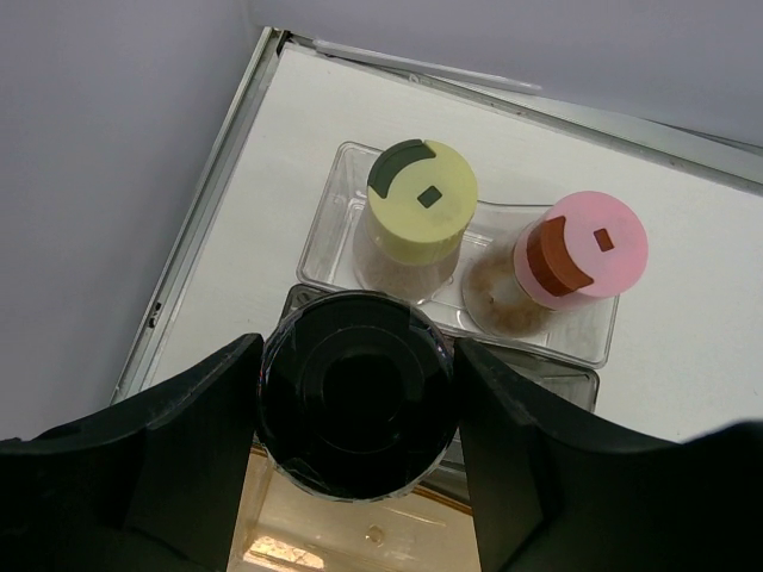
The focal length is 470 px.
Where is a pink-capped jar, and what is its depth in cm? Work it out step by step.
Location: (581, 255)
Edge pixels: (529, 225), (578, 306)
Size in the image = √((578 - 529)² + (306 - 225)²) = 95 px
Physical size ≈ 4.1 cm
Depth = focal length × physical size / size in the image = 470 × 4.1 / 95 = 20.3 cm
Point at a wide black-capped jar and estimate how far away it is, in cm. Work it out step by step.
Location: (359, 399)
Edge pixels: (357, 292), (357, 498)
Size in the image = 498 - 292 = 206 px
Physical size ≈ 5.4 cm
Depth = focal length × physical size / size in the image = 470 × 5.4 / 206 = 12.3 cm
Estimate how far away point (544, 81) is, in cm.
33.9
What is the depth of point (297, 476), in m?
0.12
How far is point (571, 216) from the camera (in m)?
0.20
